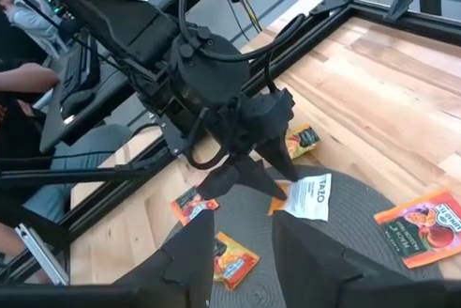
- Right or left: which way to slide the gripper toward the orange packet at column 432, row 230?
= right
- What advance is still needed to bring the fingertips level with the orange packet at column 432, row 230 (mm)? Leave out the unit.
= 164
